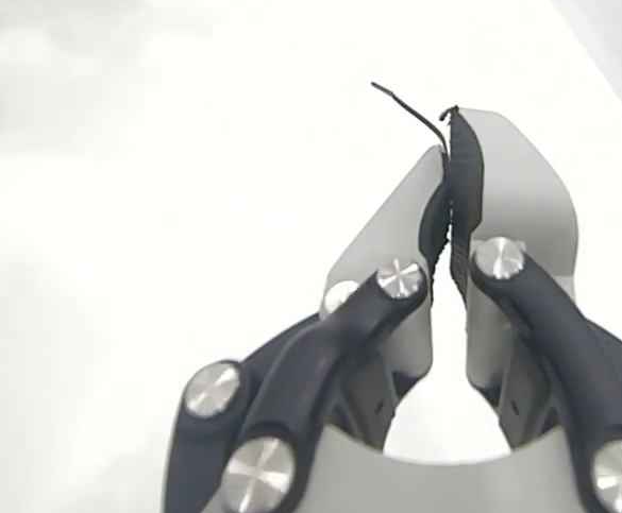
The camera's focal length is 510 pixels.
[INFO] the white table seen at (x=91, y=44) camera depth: 14 inches
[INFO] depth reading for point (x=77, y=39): 14 inches
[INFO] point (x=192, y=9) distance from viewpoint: 15 inches
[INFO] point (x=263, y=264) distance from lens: 13 inches
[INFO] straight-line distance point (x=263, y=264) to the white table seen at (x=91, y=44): 8 inches
